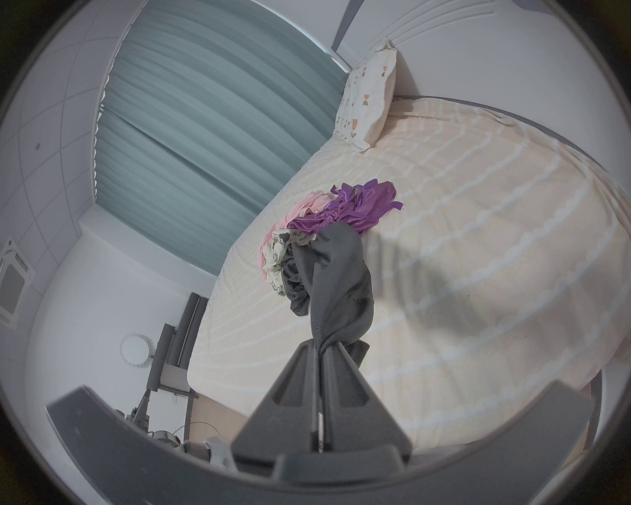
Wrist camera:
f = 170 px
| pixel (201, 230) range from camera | 208.0 centimeters |
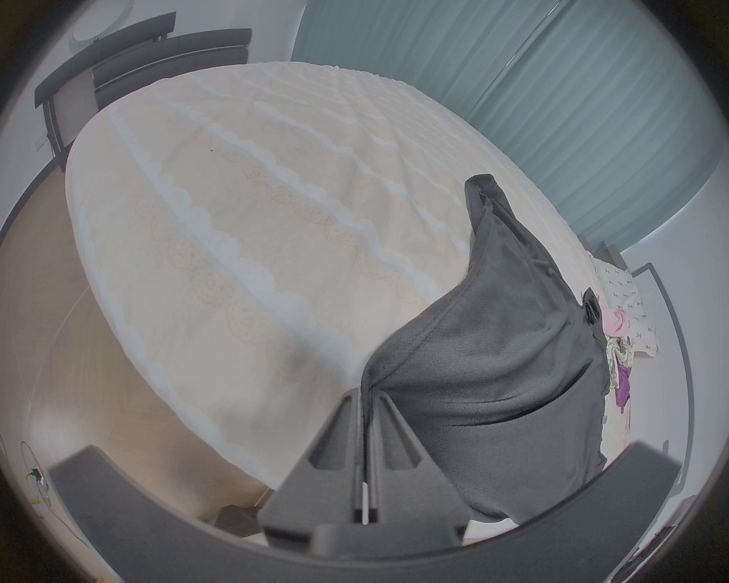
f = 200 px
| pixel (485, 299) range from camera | 14.4 centimeters |
